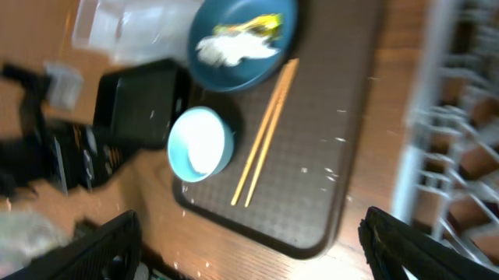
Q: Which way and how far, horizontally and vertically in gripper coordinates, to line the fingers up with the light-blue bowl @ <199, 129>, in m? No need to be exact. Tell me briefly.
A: It's 0.09 m left and 0.10 m down.
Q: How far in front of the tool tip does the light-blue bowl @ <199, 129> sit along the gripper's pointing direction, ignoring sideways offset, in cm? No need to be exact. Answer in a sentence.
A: The approach depth from the fingertips to the light-blue bowl @ <199, 129> is about 35 cm.
